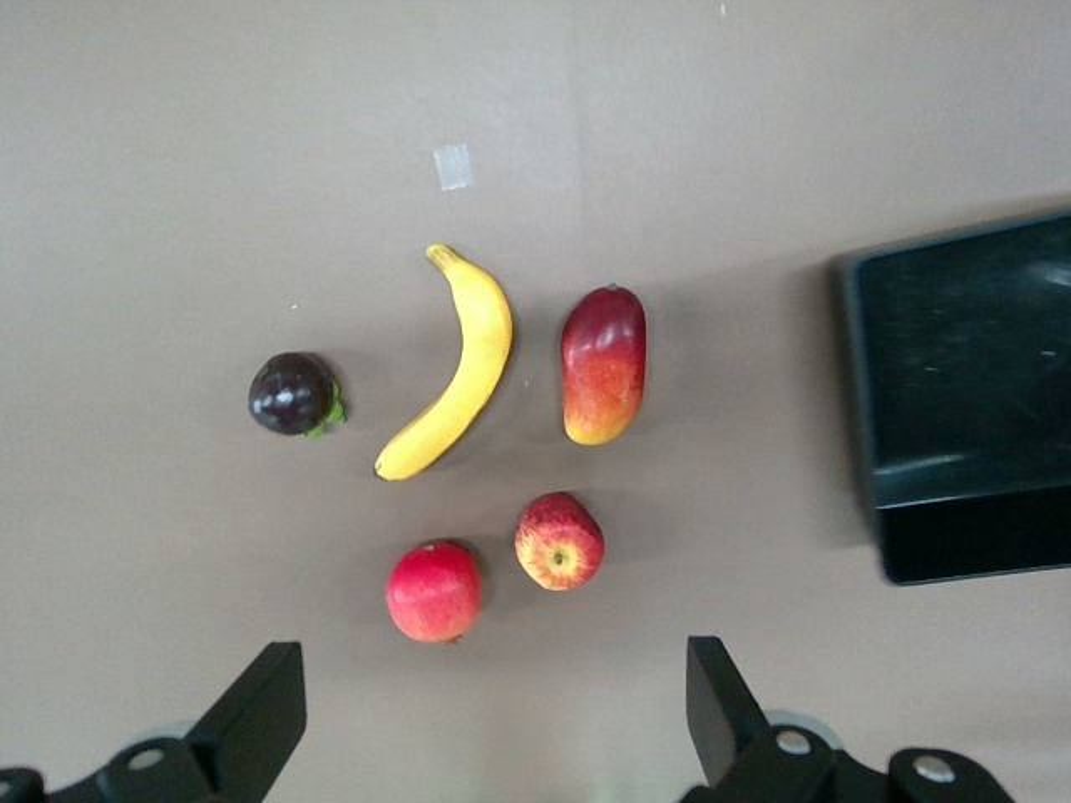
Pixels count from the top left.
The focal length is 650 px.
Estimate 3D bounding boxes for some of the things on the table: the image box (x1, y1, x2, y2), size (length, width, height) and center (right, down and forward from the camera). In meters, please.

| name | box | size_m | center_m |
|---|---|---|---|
| purple eggplant | [248, 353, 345, 438] | [0.062, 0.059, 0.053] | [-0.176, -0.010, 0.496] |
| yellow banana | [375, 244, 512, 480] | [0.183, 0.075, 0.032] | [-0.067, -0.021, 0.505] |
| red apple | [515, 492, 604, 591] | [0.065, 0.061, 0.065] | [0.018, 0.106, 0.527] |
| red apple | [385, 542, 480, 642] | [0.072, 0.066, 0.070] | [-0.082, 0.149, 0.537] |

